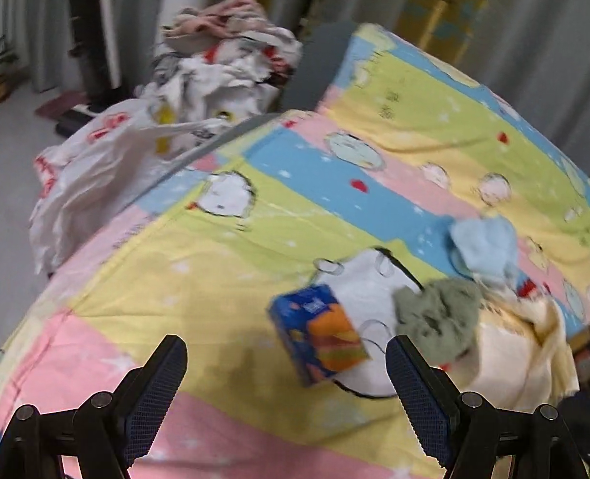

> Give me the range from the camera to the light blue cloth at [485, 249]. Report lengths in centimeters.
30.2
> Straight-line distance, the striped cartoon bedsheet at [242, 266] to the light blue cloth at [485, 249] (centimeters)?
27.4
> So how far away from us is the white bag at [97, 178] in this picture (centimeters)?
36.8
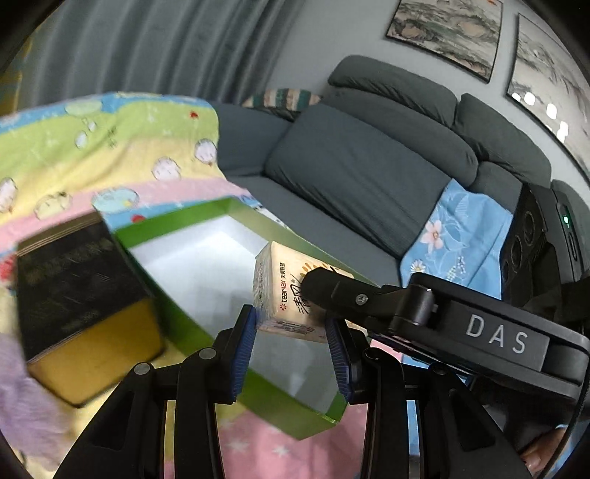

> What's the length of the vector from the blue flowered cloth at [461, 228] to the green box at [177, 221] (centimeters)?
67.7
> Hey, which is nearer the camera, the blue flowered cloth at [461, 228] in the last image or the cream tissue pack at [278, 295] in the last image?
cream tissue pack
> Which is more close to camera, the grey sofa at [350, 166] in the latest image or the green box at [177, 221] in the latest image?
green box
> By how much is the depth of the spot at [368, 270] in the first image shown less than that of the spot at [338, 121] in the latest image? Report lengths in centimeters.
38.2
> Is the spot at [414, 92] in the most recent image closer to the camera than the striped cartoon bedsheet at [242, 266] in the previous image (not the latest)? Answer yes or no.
no
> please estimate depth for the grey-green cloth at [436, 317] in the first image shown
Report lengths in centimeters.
23.4
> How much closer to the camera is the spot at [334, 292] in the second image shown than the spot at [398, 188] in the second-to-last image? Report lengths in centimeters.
32.1
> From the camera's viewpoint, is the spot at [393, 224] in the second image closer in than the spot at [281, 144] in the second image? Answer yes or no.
yes
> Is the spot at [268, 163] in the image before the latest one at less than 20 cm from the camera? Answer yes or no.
no
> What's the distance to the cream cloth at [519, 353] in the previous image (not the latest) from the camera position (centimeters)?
20.8
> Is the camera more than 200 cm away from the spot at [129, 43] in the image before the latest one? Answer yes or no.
no
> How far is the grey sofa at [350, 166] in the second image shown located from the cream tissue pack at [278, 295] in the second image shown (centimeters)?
61.1
